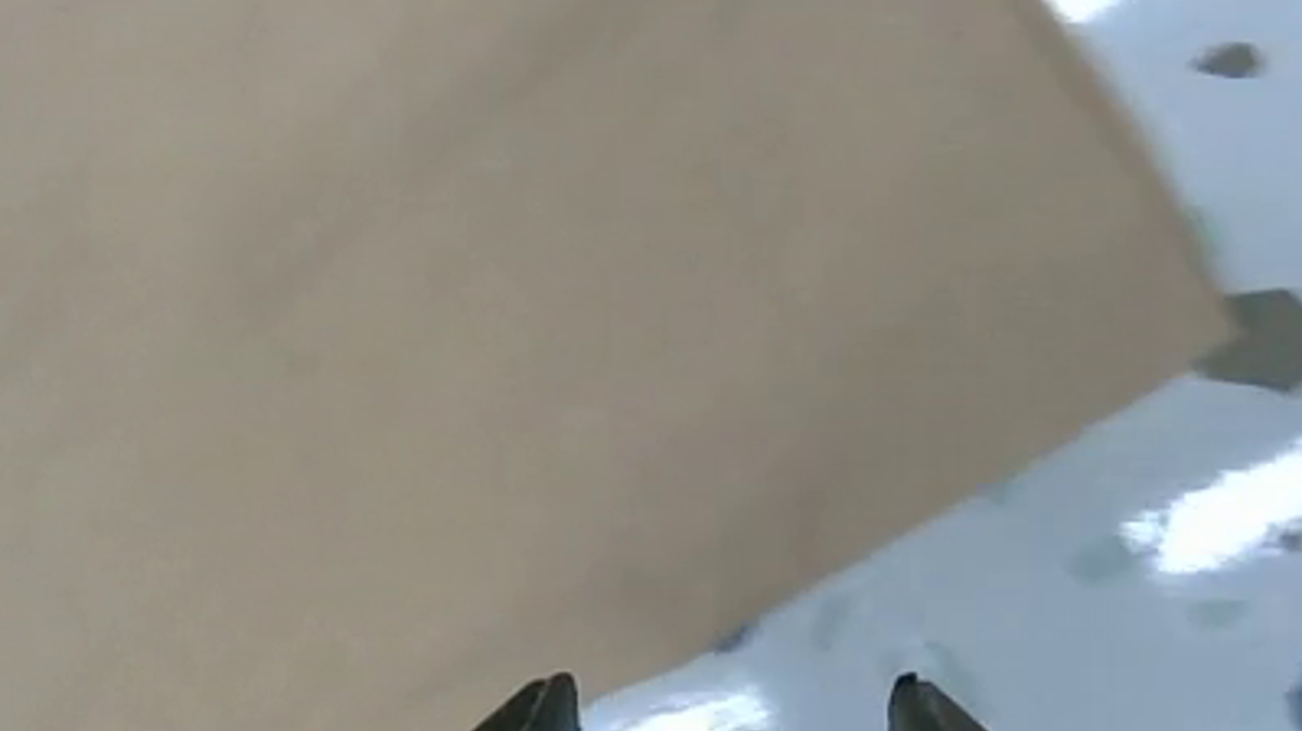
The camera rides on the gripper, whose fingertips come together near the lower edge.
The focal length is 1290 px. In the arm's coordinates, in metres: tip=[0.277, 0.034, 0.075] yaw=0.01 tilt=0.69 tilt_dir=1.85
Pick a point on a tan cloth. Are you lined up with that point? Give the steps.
Tan cloth: at (334, 243)
Going straight down, the gripper lands at: (822, 574)
Gap right in the image ≈ -0.084 m
Gap up in the image ≈ 0.054 m
Image right, in the arm's axes = (cos(yaw), sin(yaw)) = (cos(0.01), sin(0.01)) = (1.000, 0.010)
Image up, in the arm's axes = (-sin(yaw), cos(yaw)) = (-0.010, 1.000)
Move = gap right * image right + gap up * image up = -0.084 * (1.000, 0.010) + 0.054 * (-0.010, 1.000) = (-0.085, 0.053) m
Goal = tip + move = (0.277, 0.034) + (-0.085, 0.053) = (0.192, 0.087) m
Distance to move = sqrt((-0.085)^2 + 0.053^2) = 0.100 m
Lined up (within 0.02 m)? 0.100 >= 0.02, so no
